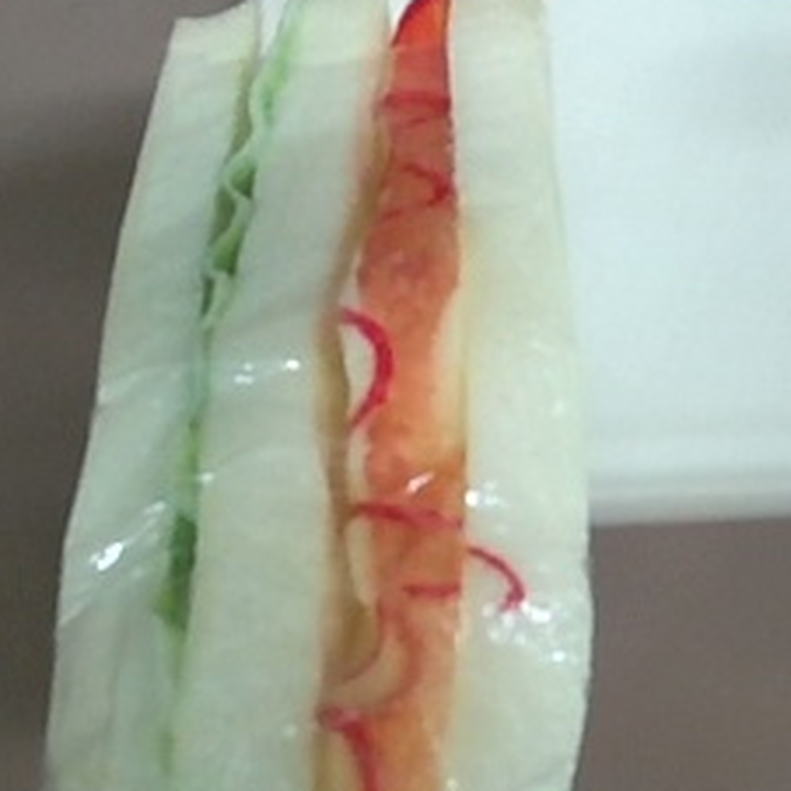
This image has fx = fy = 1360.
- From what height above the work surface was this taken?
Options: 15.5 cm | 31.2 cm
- 31.2 cm
